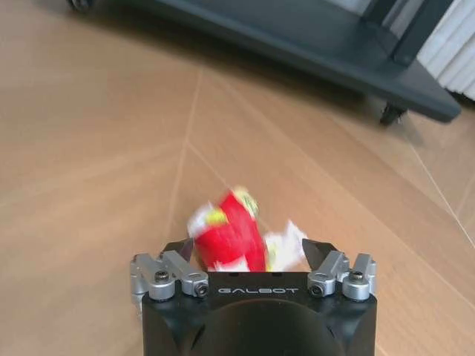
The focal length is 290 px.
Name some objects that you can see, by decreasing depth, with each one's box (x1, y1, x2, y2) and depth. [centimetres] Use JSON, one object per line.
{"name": "white curtain", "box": [327, 0, 475, 100], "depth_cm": 71.5}
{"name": "black wheeled rack", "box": [128, 0, 460, 125], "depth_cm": 47.4}
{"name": "red snack wrapper", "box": [195, 189, 266, 271], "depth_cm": 20.2}

